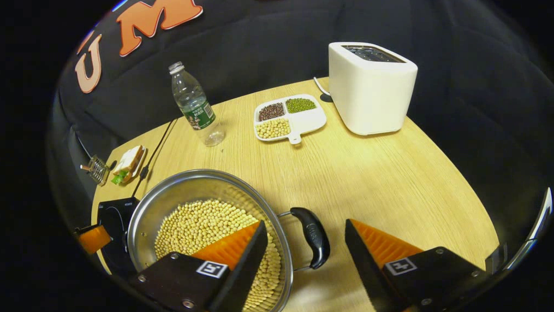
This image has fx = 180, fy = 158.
Estimate how far from the lens the white toaster is. I need it in centimeters. Format: JSON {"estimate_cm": 20.8}
Quick one: depth of the pot located at (177, 191)? I need it in centimeters. Format: JSON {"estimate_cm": 24.5}
How far away from the viewer does the spot at (257, 228) sit? I need it in centimeters. Format: JSON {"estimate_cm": 13.8}
Which sits further from the lens, the spot at (379, 209) or the spot at (422, 138)? Format: JSON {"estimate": "spot at (422, 138)"}
